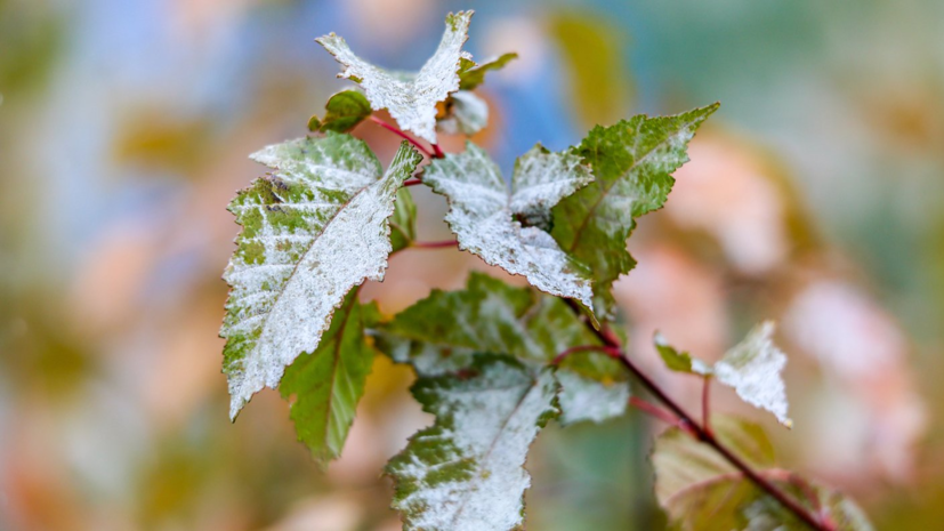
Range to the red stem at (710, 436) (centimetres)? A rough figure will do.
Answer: Depth: 21 cm.
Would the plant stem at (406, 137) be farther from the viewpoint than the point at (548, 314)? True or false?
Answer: False
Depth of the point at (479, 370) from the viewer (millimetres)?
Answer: 197 mm or so.
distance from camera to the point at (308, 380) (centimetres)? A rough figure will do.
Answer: 19 cm or so.
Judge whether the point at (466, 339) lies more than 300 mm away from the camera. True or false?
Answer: False
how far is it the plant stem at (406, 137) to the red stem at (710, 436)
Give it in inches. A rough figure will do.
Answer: It's about 4 in.
